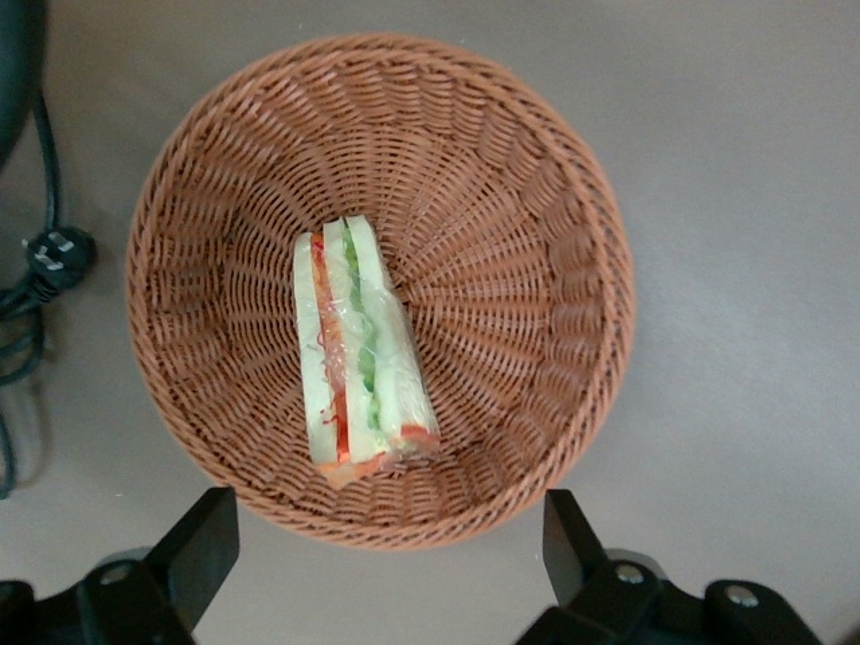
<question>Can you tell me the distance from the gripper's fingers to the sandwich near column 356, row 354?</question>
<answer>10.3cm</answer>
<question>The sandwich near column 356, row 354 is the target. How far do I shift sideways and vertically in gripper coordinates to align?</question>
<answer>left by 2.5cm, up by 2.5cm</answer>
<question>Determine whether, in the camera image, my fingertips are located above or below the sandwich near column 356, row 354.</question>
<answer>below</answer>
